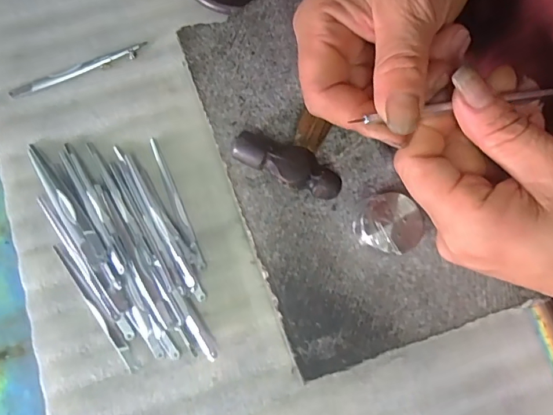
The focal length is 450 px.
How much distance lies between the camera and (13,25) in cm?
34.1

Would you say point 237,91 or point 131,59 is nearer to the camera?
point 237,91

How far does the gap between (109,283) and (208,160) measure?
10.8 cm

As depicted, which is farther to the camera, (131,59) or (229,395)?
(131,59)

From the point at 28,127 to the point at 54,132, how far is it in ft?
0.065

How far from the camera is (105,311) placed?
0.997 feet

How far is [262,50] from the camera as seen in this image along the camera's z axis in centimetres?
28.4

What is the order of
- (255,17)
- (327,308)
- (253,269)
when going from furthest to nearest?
(253,269)
(255,17)
(327,308)

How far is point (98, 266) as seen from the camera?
0.303 meters

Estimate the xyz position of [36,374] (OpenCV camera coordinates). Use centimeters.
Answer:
(-15.9, 11.0, 30.4)

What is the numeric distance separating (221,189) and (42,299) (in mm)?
142

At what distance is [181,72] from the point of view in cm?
33.5

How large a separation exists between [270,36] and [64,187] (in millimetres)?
178

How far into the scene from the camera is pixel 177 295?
30.1 cm

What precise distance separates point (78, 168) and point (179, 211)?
80 millimetres

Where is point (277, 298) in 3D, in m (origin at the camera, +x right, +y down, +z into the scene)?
(0.001, 0.051, 0.260)

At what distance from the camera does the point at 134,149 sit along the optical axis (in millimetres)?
329

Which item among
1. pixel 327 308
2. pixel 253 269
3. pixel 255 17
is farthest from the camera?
pixel 253 269

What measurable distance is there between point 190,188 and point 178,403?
143 millimetres

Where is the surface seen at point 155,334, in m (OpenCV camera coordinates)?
(-0.080, 0.083, 0.302)

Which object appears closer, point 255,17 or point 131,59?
point 255,17

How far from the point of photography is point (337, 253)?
10.43 inches

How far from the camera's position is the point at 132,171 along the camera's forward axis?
316 mm
